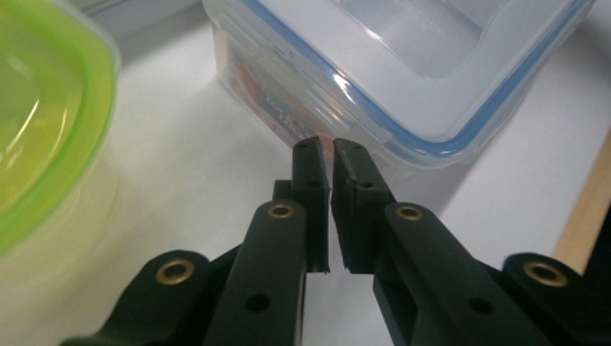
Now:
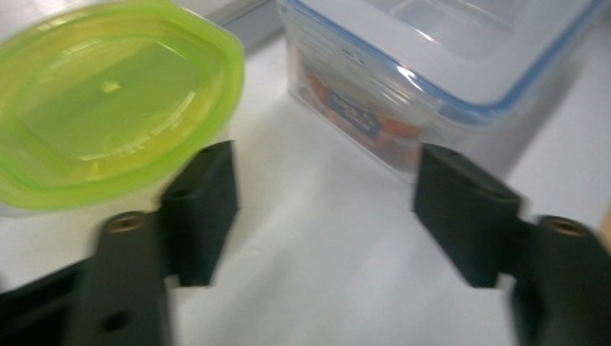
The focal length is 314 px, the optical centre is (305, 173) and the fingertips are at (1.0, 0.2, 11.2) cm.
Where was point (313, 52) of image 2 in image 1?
[239, 45]
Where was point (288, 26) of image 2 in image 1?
[208, 6]
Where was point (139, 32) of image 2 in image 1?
out of view
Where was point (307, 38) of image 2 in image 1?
[231, 24]
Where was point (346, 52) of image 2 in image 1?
[277, 49]
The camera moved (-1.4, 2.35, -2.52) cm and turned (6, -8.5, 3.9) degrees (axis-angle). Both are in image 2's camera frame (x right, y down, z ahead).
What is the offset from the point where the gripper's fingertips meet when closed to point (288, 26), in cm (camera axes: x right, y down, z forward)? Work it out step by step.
Same point in image 1: (208, 6)
Lens distortion: small
Without the rotation = (208, 6) rotated by (-6, 8.5, -3.9) degrees = (251, 56)
Parallax in x = 251 − 288 = -37 px
Pixels from centre = 251 − 305 = -54 px
Depth = (focal length × move right − pixels from centre × move ahead) / parallax = (314 × (-1.4) − (-54) × (-2.52)) / (-37) = (-439.6 − 136.08) / (-37) = -575.68 / (-37) = 15.6 cm
Right of the camera = (x − centre x) × depth / focal length = (288 − 305) × 15.6 / 314 = -0.8 cm
Down from the camera = (y − centre y) × depth / focal length = (26 − 173) × 15.6 / 314 = -7.3 cm
Offset = (right, down, depth) − fingertips = (-0.8, -7.3, 15.6) − (1.0, 0.2, 11.2) = (-1.8, -7.5, 4.4) cm
Would closing now pinch that exact spot? no
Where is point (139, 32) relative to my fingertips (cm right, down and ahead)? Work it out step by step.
Same point in image 1: out of view, so can't triangulate
Depth ≈ 14.4 cm
Right of the camera = (x − centre x) × depth / focal length = (139 − 305) × 14.4 / 314 = -7.6 cm
Down from the camera = (y − centre y) × depth / focal length = (32 − 173) × 14.4 / 314 = -6.5 cm
Offset = (right, down, depth) − fingertips = (-7.6, -6.5, 14.4) − (1.0, 0.2, 11.2) = (-8.6, -6.7, 3.2) cm
Would closing now pinch that exact spot? no
